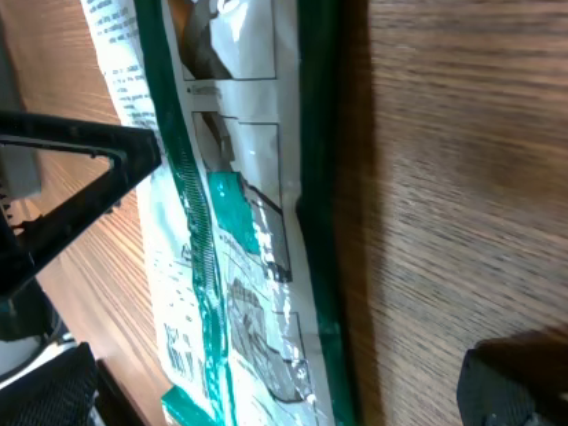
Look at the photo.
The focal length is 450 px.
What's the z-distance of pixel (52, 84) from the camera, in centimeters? 28.6 cm.
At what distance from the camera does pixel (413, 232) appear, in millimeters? 98 mm.
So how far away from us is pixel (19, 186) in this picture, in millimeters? 412 mm.
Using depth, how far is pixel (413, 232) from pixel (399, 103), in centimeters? 2.8 cm.
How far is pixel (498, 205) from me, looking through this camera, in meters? 0.081 m.
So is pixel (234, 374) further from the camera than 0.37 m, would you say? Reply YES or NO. NO.
